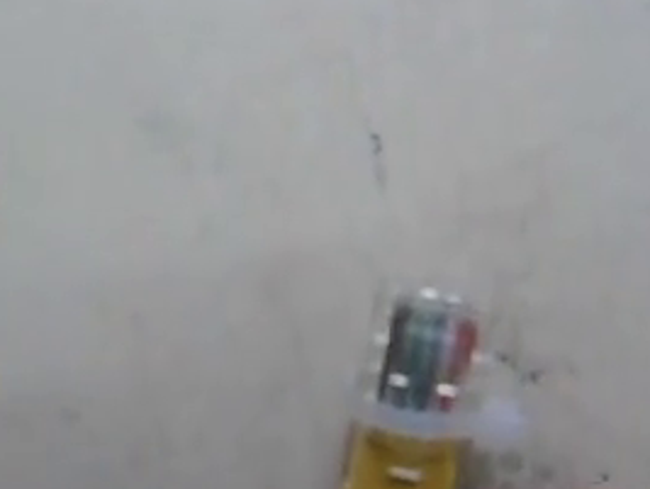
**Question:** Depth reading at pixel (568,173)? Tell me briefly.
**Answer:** That's 12.6 cm.

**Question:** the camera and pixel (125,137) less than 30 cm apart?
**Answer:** yep

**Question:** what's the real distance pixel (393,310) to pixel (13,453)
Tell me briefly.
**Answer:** Roughly 4.8 cm in a straight line.

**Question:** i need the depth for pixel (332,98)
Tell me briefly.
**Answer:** I'd estimate 12.8 cm.

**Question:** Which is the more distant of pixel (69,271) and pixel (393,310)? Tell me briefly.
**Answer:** Pixel (69,271), by depth.

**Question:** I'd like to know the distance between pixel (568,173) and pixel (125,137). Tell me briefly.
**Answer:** About 4.7 cm.

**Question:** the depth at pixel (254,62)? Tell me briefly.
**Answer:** 12.9 cm or so.

